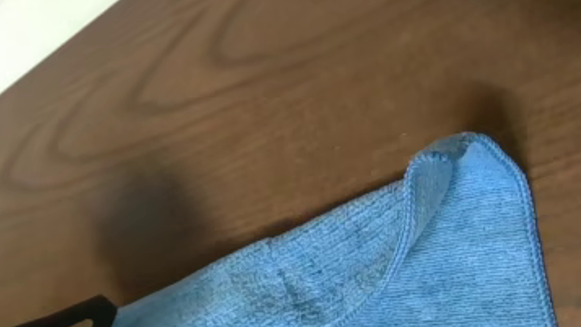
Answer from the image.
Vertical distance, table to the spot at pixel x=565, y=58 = 0.000 m
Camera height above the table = 0.277 m
